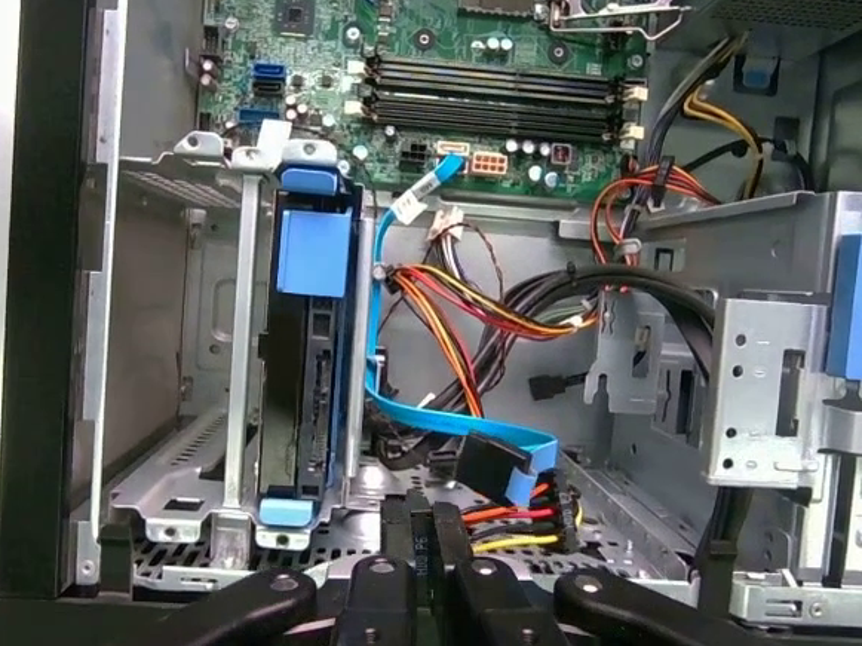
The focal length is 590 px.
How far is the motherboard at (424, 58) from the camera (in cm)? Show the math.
Physical span ≈ 24.3 cm
Edges: (202, 48), (643, 69)
Apparent span = √((643 − 202)² + (69 − 48)²) = 441 px
Distance = focal length × physical span ÷ apparent span = 590 × 24.3 ÷ 441 = 32.5 cm
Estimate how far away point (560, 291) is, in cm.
29.5
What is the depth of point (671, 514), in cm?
27.0
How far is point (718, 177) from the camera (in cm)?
34.2
